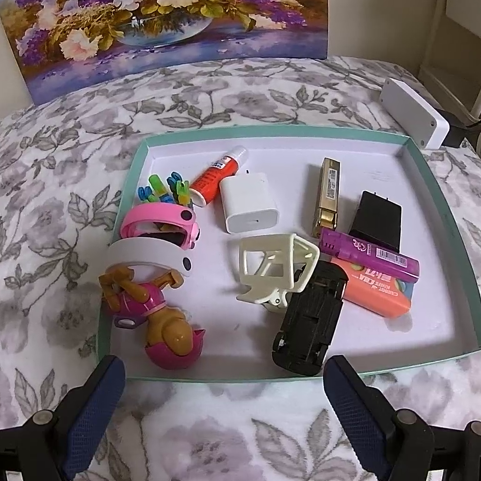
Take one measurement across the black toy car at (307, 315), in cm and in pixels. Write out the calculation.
Physical span ≈ 3.3 cm
Edge pixels: (287, 308), (336, 326)
Span in the image = √((336 - 287)² + (326 - 308)²) = 52 px
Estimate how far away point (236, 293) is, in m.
0.211
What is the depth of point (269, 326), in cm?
19.8
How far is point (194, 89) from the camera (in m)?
0.342
